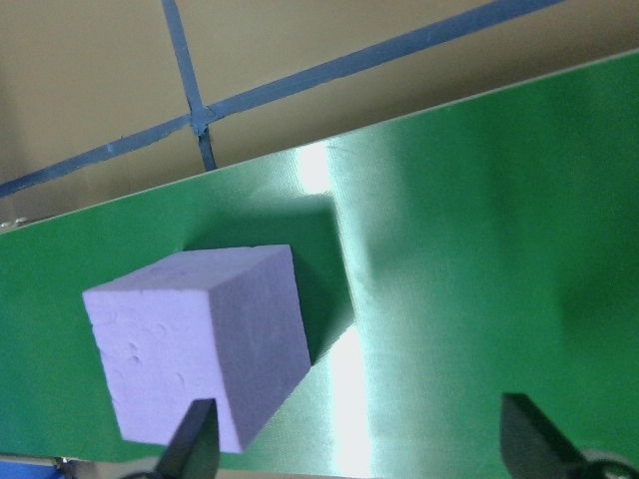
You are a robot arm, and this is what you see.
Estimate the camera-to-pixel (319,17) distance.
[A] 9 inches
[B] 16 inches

[A] 9 inches

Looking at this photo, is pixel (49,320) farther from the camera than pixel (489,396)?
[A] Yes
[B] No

[A] Yes

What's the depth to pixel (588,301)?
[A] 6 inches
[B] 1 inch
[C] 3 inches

[A] 6 inches

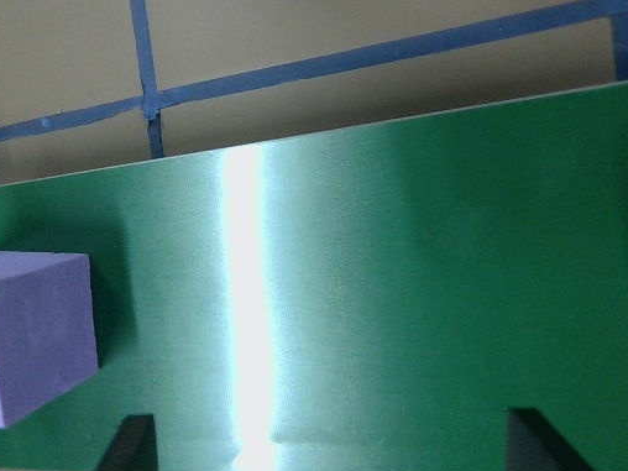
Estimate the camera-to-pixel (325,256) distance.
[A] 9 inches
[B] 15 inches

[A] 9 inches

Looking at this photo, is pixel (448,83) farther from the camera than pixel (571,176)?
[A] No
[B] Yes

[B] Yes

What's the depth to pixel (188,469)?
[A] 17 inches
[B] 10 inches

[B] 10 inches

